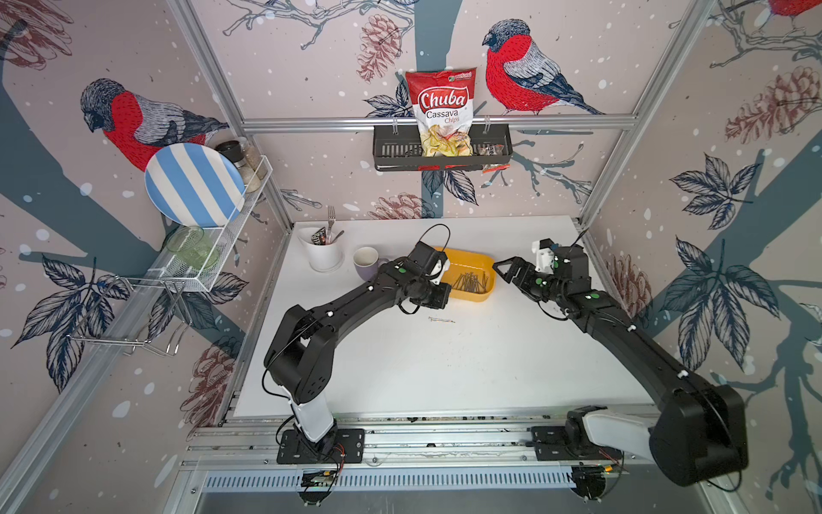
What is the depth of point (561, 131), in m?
1.02
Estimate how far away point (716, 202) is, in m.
0.72
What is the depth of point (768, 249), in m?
0.62
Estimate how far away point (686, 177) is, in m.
0.80
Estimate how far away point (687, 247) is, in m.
0.80
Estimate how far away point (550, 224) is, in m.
1.23
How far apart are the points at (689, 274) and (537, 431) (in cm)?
55.4
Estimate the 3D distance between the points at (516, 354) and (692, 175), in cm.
64.5
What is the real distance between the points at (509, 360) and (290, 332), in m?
0.64
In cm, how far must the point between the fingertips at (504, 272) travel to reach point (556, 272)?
18.4
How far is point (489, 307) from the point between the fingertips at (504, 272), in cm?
20.5
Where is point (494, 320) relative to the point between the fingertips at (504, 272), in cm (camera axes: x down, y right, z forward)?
15.9, 0.6, 13.3
